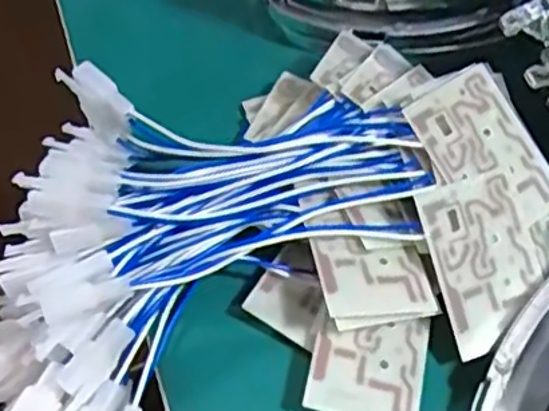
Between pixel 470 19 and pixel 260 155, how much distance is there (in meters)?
0.125

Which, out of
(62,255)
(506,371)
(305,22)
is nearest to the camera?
(506,371)

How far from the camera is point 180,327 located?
11.07 inches

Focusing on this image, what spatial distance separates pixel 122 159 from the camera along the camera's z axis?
1.005 ft

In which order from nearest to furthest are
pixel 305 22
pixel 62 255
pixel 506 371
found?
pixel 506 371, pixel 62 255, pixel 305 22

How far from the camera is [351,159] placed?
28.1cm

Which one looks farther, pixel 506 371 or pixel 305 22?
pixel 305 22

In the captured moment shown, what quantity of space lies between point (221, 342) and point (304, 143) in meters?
0.079

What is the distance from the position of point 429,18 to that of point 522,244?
11.7 centimetres

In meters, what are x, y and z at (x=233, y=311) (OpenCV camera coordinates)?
(-0.015, 0.039, 0.285)

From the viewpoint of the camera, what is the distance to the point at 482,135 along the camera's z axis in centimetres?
28.1

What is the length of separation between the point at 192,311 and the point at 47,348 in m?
0.053

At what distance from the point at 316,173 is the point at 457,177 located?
0.050 meters

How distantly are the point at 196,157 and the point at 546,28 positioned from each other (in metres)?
0.134

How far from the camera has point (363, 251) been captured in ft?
0.885

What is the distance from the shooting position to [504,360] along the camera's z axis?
0.253 metres

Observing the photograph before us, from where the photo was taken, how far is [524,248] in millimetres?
275

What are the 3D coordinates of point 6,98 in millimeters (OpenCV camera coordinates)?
(-384, -153, 1107)

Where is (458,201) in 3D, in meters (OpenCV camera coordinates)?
(0.065, -0.001, 0.269)

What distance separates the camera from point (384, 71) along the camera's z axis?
1.032ft

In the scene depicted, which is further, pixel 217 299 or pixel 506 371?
pixel 217 299

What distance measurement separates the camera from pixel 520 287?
0.273 m
